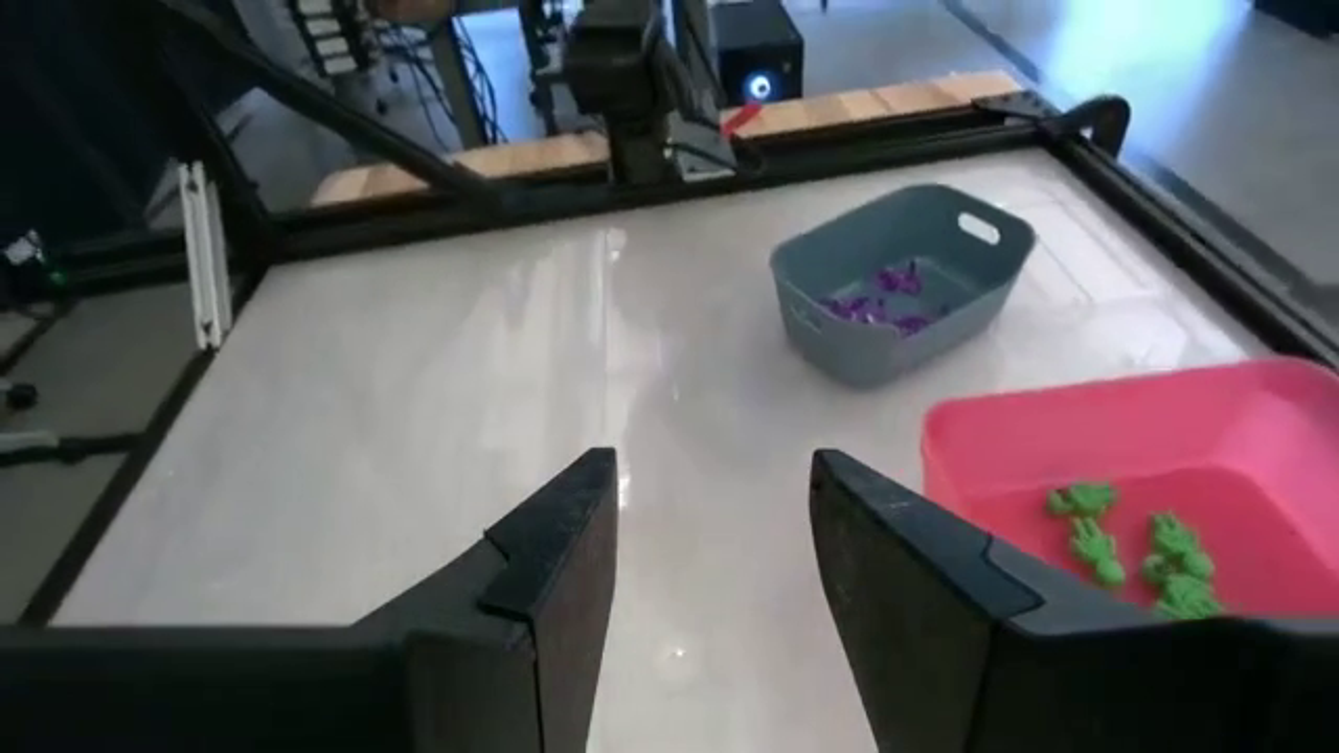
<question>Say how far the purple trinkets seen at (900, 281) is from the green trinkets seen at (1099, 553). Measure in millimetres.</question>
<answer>225 mm</answer>
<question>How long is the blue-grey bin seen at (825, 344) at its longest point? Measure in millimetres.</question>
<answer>172 mm</answer>
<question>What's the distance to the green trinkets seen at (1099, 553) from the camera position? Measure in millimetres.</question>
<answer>311 mm</answer>
